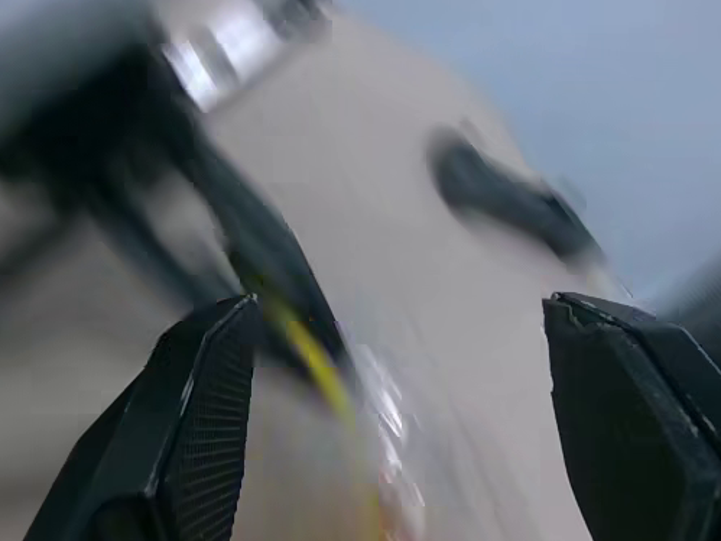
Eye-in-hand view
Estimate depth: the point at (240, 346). 9.1 cm.
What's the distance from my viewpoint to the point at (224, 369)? 8.1 cm.
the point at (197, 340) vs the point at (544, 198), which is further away The point at (544, 198).
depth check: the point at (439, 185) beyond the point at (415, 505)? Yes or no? Yes.
